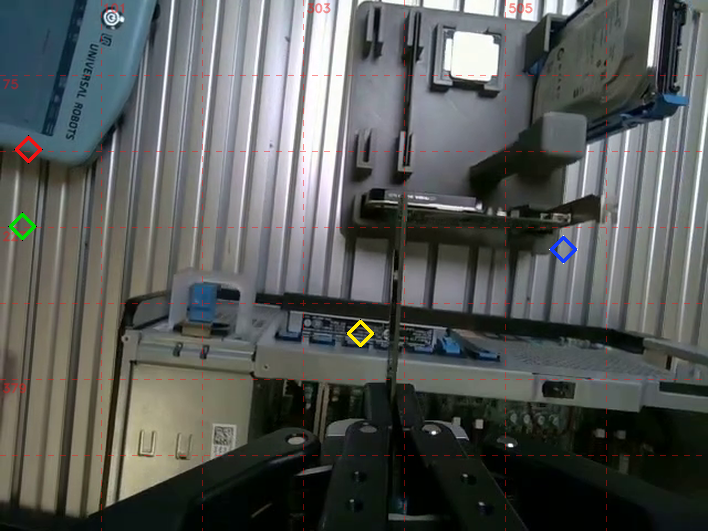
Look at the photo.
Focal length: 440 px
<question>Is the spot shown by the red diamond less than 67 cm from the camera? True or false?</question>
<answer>True</answer>
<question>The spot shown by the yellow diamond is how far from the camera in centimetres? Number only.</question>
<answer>39.1</answer>
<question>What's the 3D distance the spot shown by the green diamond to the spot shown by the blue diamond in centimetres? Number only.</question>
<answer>50.3</answer>
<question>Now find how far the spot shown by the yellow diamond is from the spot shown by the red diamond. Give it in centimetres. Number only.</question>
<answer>31.4</answer>
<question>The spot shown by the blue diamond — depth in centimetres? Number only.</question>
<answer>42.4</answer>
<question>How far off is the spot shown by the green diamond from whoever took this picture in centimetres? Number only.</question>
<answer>38.4</answer>
